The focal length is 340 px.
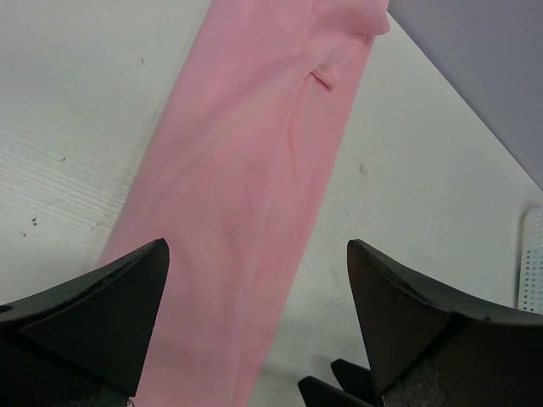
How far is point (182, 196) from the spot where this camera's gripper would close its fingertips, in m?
0.174

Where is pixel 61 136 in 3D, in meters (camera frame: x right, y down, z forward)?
(-0.162, -0.055, 0.257)

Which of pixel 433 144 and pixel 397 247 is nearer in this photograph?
pixel 397 247

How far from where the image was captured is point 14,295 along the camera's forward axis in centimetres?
23.3

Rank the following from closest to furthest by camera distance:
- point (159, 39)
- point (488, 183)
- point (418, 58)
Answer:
point (159, 39)
point (418, 58)
point (488, 183)

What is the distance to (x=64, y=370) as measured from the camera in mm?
74

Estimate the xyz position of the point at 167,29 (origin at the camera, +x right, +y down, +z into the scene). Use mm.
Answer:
(-96, -167, 309)

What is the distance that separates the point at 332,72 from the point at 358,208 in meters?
0.176

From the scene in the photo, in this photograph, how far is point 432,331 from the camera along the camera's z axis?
7.2 centimetres

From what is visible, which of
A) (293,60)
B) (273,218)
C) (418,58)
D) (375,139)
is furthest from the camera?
(418,58)

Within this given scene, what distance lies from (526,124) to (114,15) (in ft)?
2.285

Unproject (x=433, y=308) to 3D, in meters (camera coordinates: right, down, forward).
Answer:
(0.036, 0.022, 0.073)

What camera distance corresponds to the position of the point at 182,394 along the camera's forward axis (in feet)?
0.954

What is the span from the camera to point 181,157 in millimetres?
308

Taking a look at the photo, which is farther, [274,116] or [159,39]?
[274,116]

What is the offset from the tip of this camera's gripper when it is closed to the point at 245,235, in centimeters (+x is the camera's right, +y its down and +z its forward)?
(-1.9, 1.1, 18.7)

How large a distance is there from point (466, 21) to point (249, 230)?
0.447 metres

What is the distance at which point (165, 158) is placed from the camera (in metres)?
0.299

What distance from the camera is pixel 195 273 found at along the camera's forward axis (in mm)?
305

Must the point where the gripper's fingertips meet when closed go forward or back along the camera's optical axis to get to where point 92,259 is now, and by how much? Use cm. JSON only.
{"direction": "forward", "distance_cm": 11.2}

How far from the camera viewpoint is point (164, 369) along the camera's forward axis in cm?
28.4

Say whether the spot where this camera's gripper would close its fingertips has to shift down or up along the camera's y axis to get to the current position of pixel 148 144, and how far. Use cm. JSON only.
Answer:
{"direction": "up", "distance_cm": 7.2}

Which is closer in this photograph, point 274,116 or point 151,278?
point 151,278

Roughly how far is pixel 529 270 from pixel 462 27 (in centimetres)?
47.5

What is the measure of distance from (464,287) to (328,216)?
12.74 inches

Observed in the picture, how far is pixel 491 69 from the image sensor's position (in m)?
0.537

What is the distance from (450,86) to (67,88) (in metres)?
0.589
